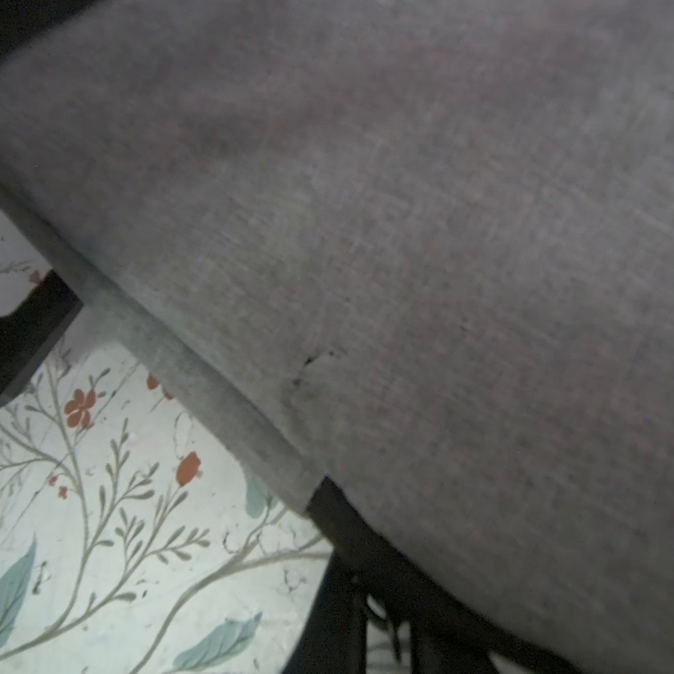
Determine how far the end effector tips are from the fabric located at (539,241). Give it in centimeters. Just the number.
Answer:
7.5
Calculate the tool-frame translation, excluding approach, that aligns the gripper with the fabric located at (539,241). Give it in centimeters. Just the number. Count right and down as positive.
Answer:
2.7, -7.0
